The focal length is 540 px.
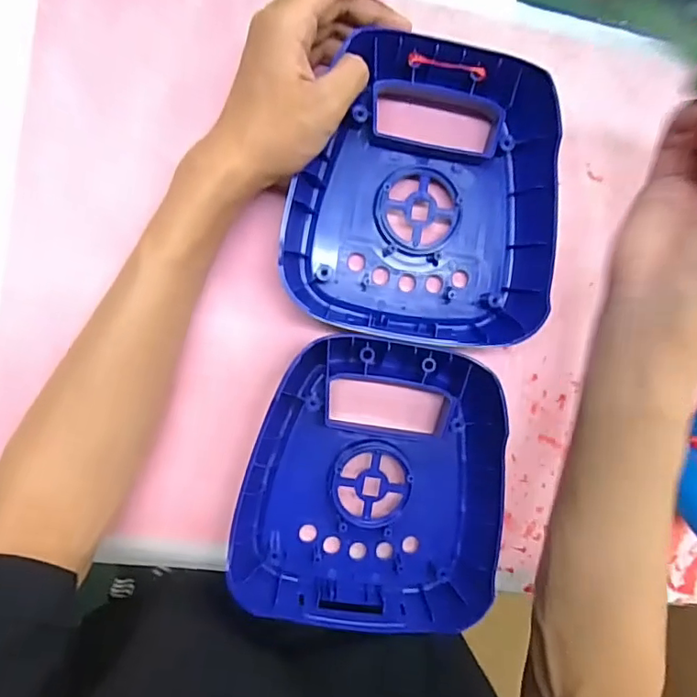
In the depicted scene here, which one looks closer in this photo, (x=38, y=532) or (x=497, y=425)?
(x=38, y=532)

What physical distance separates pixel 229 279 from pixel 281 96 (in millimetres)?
112

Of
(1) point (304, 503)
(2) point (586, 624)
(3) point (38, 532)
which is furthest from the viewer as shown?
(1) point (304, 503)

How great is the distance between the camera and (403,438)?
363 mm

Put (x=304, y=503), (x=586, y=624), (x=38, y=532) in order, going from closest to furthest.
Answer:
(x=38, y=532)
(x=586, y=624)
(x=304, y=503)

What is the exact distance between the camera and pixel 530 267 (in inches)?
13.77

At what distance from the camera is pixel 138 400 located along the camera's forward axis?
0.301m

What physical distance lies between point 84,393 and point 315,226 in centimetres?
16.8

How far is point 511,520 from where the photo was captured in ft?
1.253

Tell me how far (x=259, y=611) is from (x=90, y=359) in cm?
17.5

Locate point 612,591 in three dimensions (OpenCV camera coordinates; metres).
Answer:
(0.145, 0.133, 0.296)

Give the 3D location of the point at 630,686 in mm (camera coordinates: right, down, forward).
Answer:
(148, 178, 284)

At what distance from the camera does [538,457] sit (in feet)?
1.242

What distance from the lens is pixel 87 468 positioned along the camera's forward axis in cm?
28.8

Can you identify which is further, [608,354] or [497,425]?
[497,425]

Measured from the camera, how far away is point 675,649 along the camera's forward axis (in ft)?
3.153

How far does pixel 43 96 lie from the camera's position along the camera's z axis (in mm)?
317

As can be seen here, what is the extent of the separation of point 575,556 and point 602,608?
0.096 ft

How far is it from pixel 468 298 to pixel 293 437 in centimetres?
14.8

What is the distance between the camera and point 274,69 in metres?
0.279

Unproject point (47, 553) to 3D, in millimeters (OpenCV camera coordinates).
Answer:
(-151, 103, 271)

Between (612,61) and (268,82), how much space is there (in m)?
0.244
